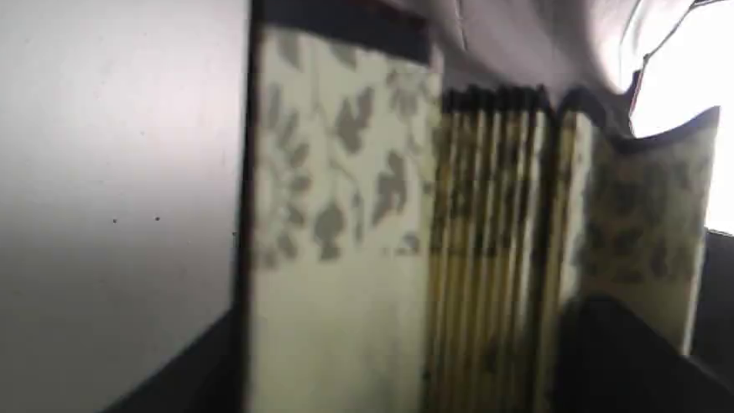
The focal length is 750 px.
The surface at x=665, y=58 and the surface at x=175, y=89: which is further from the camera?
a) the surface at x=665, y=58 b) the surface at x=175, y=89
a) the surface at x=665, y=58
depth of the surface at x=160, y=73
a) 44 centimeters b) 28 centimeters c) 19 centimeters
b) 28 centimeters
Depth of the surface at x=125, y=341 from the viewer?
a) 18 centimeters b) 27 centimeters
b) 27 centimeters
